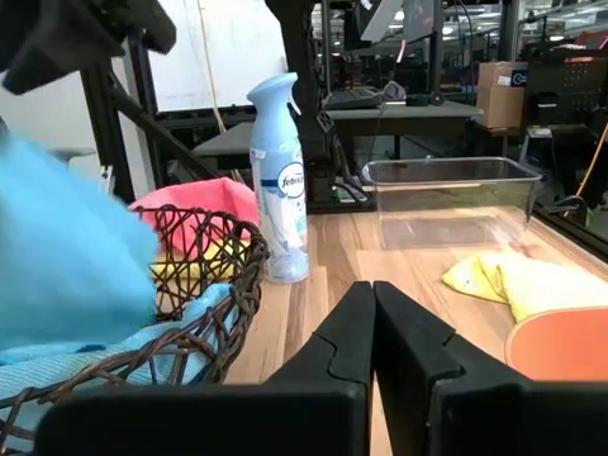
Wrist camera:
Prompt: Checking: how far is the spray bottle at <276, 177> from the spot at pixel <470, 50>? Tell me briefly.
Response: 3.44 m or so.

Prompt: Checking: how far is the spot at pixel <67, 129> from the spot at pixel <188, 288>? Tell me briefly.
Response: 2.82 m or so.

Prompt: Checking: how far is the spot at pixel <494, 137> from the spot at pixel <200, 229>? Tell me briefly.
Response: 2.46 m or so.

Prompt: Checking: how far is the spot at pixel <405, 400> from the spot at pixel <550, 39>? Tell me briefly.
Response: 2.72 m or so.

Prompt: Less than 0.2 m from the camera: is that where the spray bottle at <276, 177> is?
Response: no

Prompt: I'd like the distance from the camera to the spot at pixel <67, 129>. Tell me briefly.
Response: The camera is 2.80 m from the spot at pixel <67, 129>.

Prompt: 5 m — is the spot at pixel <550, 39> closer than that to the camera?
Response: yes

